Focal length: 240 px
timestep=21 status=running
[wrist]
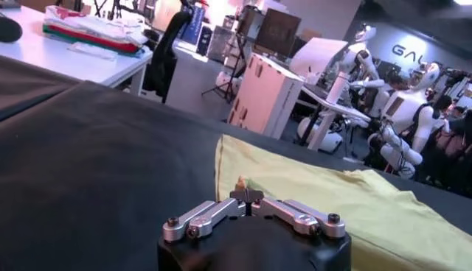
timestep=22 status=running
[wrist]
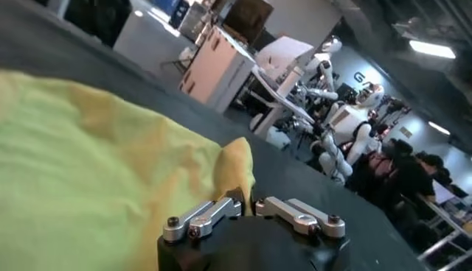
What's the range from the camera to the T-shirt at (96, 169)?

23.0 centimeters

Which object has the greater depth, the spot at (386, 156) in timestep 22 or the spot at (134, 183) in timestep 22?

The spot at (386, 156) in timestep 22

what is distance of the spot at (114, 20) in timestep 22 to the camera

163.4 centimeters

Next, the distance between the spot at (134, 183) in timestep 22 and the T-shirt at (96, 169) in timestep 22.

3.8 centimeters

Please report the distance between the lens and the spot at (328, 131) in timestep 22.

174.4 centimeters

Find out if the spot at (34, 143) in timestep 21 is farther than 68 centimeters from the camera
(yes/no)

No

